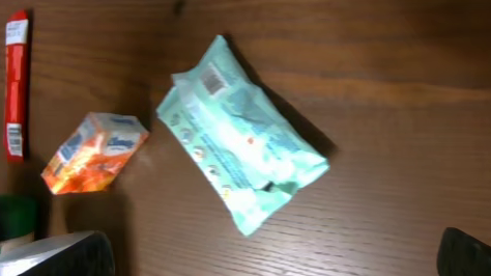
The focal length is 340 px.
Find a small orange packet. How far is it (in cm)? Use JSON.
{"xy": [89, 160], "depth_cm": 25.9}
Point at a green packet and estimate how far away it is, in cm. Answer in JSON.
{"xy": [257, 161], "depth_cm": 23.8}
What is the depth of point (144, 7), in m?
0.301
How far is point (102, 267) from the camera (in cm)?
9.0
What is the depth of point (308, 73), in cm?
25.2
